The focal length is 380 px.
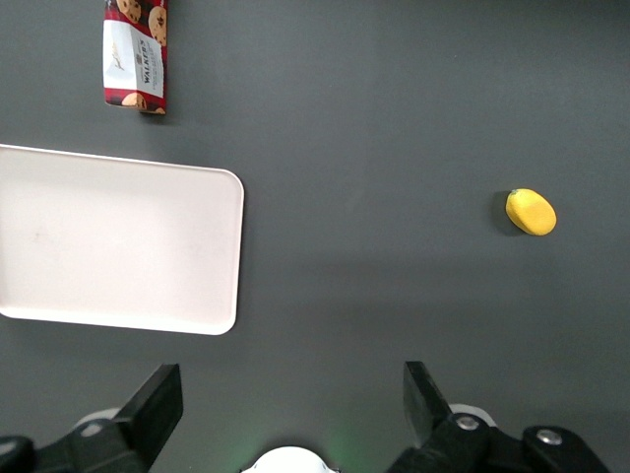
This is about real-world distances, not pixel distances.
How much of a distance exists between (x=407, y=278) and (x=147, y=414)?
53.9cm

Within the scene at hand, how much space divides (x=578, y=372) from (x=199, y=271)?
2.179 feet

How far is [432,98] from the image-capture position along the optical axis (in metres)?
0.56

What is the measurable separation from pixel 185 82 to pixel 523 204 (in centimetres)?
52.2

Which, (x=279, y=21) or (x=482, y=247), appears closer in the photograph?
(x=279, y=21)

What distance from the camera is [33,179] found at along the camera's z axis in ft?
1.88

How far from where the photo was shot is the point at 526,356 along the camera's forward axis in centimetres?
64.4

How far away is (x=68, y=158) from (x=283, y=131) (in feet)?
1.07

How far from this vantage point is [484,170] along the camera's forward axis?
0.58 metres

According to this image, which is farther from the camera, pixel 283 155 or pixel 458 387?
pixel 458 387

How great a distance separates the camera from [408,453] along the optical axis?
8.5cm

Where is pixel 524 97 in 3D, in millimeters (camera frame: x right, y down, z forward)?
(305, -213, 560)

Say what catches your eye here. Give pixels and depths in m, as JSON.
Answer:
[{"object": "off-white tray", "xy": [118, 237], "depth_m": 0.598}, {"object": "red cookie box", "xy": [137, 55], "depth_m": 0.462}]

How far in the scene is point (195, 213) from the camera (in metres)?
0.59

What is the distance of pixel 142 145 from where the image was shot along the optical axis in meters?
0.57

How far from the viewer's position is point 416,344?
0.64m

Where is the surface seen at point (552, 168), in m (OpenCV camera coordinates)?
(0.360, -0.113, 0.581)
